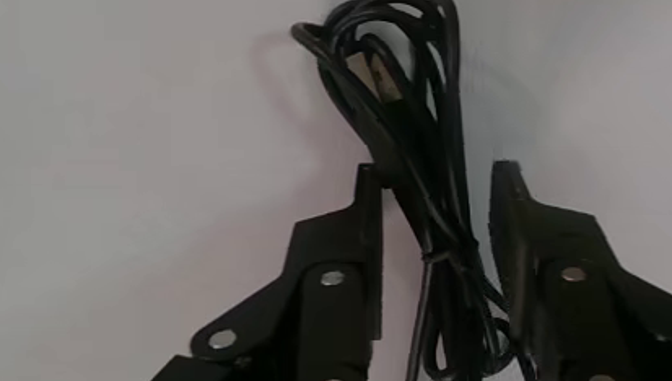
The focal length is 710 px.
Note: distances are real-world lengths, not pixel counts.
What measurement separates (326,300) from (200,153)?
3.75 inches

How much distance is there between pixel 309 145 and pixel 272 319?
3.94 inches

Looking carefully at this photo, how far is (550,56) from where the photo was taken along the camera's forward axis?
215 millimetres

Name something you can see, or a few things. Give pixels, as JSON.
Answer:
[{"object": "thin black coiled cable", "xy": [394, 67]}]

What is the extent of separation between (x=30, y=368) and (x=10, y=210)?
39 millimetres

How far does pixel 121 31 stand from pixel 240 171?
0.151 ft

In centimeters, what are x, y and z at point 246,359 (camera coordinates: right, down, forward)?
(-1.1, 2.2, 9.4)

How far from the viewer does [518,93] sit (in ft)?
0.698

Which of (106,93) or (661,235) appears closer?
(106,93)

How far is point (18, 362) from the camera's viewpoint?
18.0cm

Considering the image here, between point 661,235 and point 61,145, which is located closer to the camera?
point 61,145

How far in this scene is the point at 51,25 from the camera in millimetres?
178

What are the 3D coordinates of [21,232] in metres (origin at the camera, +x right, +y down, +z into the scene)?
(-0.076, 0.010, 0.179)

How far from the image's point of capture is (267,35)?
19.2cm

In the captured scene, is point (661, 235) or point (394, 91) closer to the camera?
point (394, 91)

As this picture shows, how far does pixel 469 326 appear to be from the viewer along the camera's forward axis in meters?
0.174

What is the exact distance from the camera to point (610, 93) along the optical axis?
0.727 feet

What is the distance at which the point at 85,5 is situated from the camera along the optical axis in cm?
18.0
